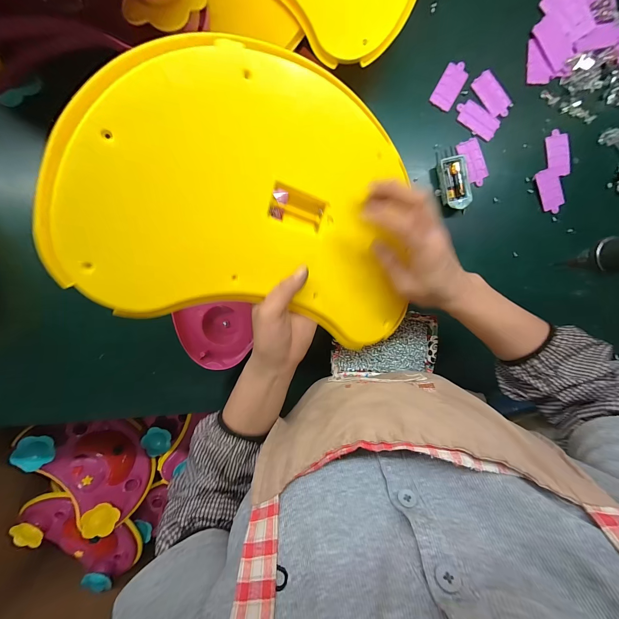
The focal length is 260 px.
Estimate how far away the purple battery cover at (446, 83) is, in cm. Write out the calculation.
Endpoints: (463, 61), (437, 107)
True size ~ 7.8 cm
Size in pixels = sqrt((463 - 437)**2 + (107 - 61)**2) = 53 px
Depth = focal length * true size / size in pixels = 260 * 7.8 / 53 = 38.3 cm
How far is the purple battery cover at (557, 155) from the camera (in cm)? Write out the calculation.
Endpoints: (556, 129), (560, 176)
True size ~ 7.3 cm
Size in pixels = sqrt((560 - 556)**2 + (176 - 129)**2) = 47 px
Depth = focal length * true size / size in pixels = 260 * 7.3 / 47 = 40.4 cm
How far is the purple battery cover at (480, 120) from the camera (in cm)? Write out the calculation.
Endpoints: (457, 104), (495, 133)
True size ~ 7.1 cm
Size in pixels = sqrt((495 - 457)**2 + (133 - 104)**2) = 48 px
Depth = focal length * true size / size in pixels = 260 * 7.1 / 48 = 38.5 cm
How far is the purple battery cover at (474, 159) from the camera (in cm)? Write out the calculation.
Endpoints: (463, 141), (482, 185)
True size ~ 7.2 cm
Size in pixels = sqrt((482 - 463)**2 + (185 - 141)**2) = 48 px
Depth = focal length * true size / size in pixels = 260 * 7.2 / 48 = 39.0 cm
